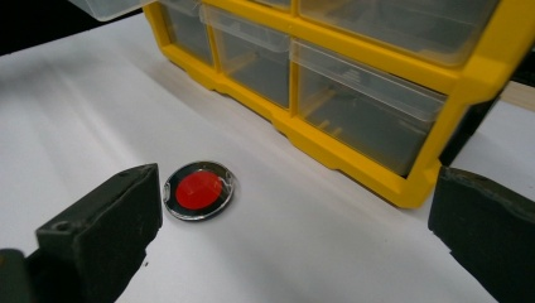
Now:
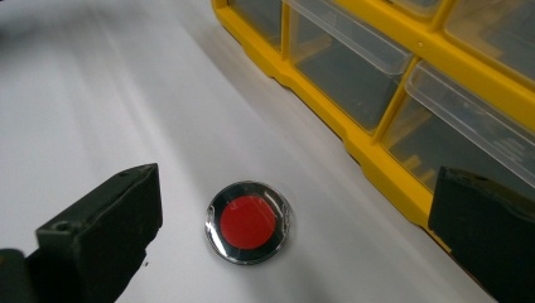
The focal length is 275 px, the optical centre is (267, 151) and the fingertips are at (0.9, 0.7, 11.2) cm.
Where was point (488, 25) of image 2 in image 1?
[331, 9]
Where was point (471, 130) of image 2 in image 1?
[348, 80]
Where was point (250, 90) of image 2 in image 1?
[195, 101]
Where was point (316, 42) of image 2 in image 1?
[242, 57]
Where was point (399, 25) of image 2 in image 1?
[275, 18]
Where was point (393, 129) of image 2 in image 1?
[301, 99]
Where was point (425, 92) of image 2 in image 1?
[306, 59]
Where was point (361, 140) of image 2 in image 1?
[283, 116]
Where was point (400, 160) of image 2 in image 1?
[316, 125]
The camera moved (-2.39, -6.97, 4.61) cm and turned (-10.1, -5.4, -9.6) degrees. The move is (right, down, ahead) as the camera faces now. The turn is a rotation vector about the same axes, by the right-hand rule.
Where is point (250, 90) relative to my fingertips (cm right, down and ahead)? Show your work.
In image 1: (195, 101)
Lens distortion: small
Without the rotation = (195, 101) rotated by (10.1, 5.4, 9.6) degrees = (233, 41)
Shift in y = 41 - 90 = -49 px
Pixels from centre = 41 - 151 = -110 px
Depth = (focal length * move down - pixels from centre * move ahead) / shift = (275 * (-6.97) - (-110) * 4.61) / (-49) = (-1916.75 - (-507.1)) / (-49) = -1409.65 / (-49) = 28.8 cm
Right of the camera = (x - centre x) * depth / focal length = (250 - 267) * 28.8 / 275 = -1.8 cm
Down from the camera = (y - centre y) * depth / focal length = (90 - 151) * 28.8 / 275 = -6.4 cm
From the fingertips = (right, down, depth) - fingertips = (-1.8, -6.4, 28.8) - (0.9, 0.7, 11.2) = (-2.7, -7.1, 17.6) cm
Between the fingers? no
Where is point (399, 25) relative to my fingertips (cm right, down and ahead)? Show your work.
In image 1: (275, 18)
Lens distortion: small
Without the rotation = (275, 18) rotated by (10.1, 5.4, 9.6) degrees = (333, -44)
Shift in y = -44 - 25 = -69 px
Pixels from centre = -44 - 151 = -195 px
Depth = (focal length * move down - pixels from centre * move ahead) / shift = (275 * (-6.97) - (-195) * 4.61) / (-69) = (-1916.75 - (-898.95)) / (-69) = -1017.8 / (-69) = 14.8 cm
Right of the camera = (x - centre x) * depth / focal length = (399 - 267) * 14.8 / 275 = 7.1 cm
Down from the camera = (y - centre y) * depth / focal length = (25 - 151) * 14.8 / 275 = -6.8 cm
From the fingertips = (right, down, depth) - fingertips = (7.1, -6.8, 14.8) - (0.9, 0.7, 11.2) = (6.2, -7.5, 3.6) cm
Between the fingers? no
